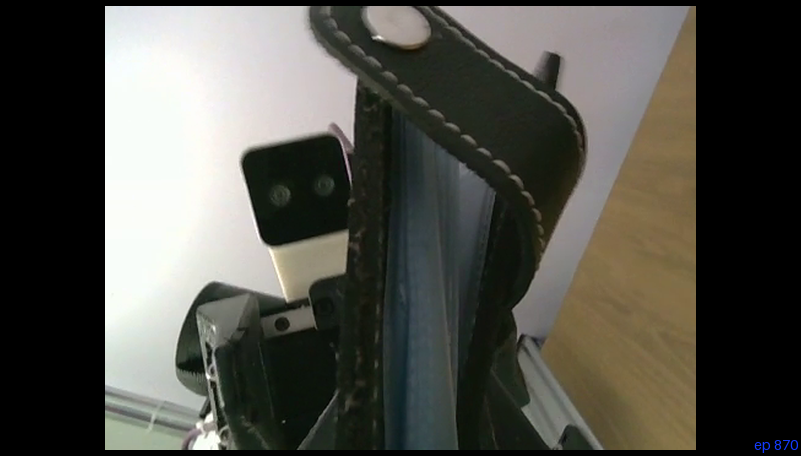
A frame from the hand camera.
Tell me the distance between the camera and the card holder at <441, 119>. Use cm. 6.4
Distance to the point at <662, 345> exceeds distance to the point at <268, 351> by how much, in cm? 24.9
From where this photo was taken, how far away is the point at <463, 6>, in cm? 63.7
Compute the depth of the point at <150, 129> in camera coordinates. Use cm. 66.5
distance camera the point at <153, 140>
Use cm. 66.8
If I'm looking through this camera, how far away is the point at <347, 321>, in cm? 6.5
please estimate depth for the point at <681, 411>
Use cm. 39.3
